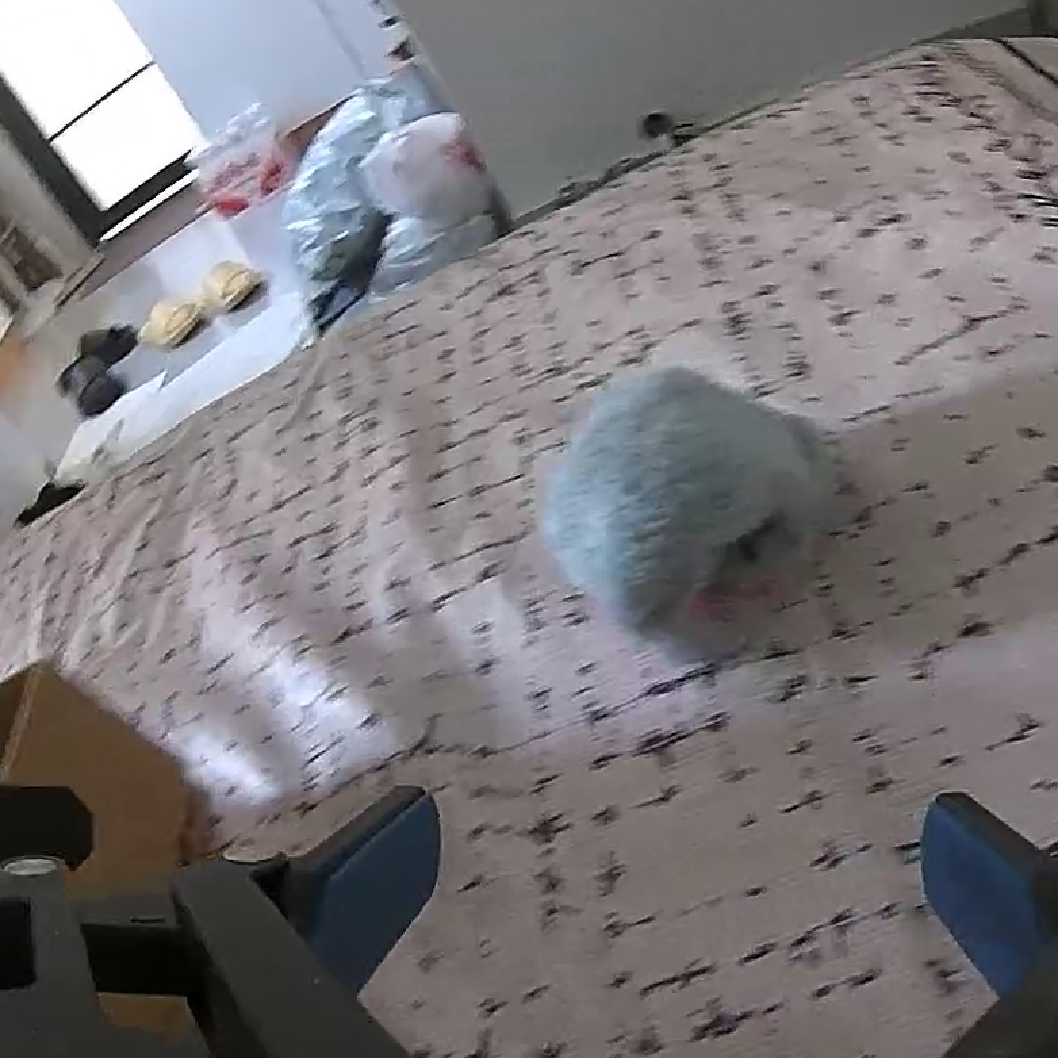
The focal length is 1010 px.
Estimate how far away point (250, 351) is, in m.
1.75
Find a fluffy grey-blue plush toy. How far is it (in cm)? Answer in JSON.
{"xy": [690, 497], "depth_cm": 28.9}
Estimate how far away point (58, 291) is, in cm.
273.3
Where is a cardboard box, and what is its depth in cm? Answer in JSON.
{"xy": [37, 729], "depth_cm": 29.3}
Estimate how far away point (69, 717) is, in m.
0.31
